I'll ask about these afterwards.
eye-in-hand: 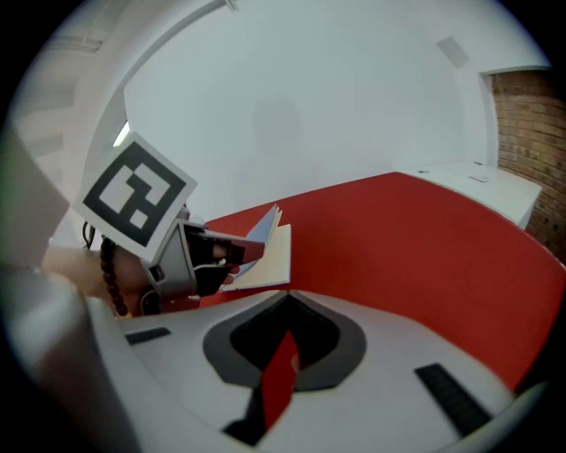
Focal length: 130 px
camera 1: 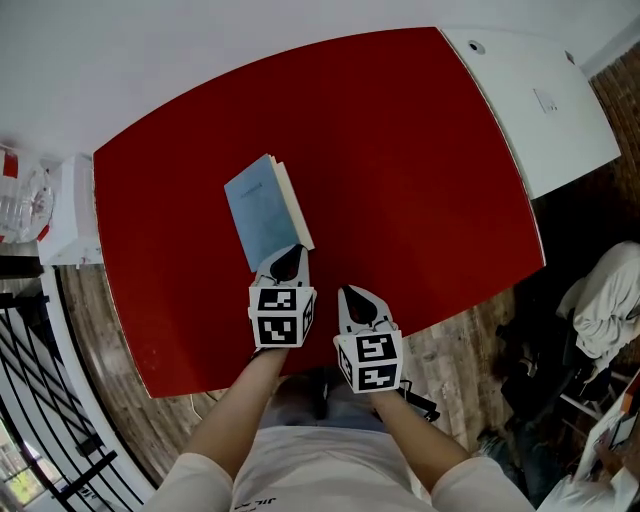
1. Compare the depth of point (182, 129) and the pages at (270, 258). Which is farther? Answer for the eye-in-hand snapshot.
Point (182, 129) is the more distant one.
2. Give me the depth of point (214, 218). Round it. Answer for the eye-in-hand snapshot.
Depth: 80 centimetres.
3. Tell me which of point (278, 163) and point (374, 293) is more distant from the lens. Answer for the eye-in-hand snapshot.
Point (278, 163) is deeper.
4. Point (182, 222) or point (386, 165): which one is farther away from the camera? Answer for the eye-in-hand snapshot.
Point (386, 165) is deeper.
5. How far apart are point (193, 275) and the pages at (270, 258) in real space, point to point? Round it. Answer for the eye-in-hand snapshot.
Looks like 22 centimetres.
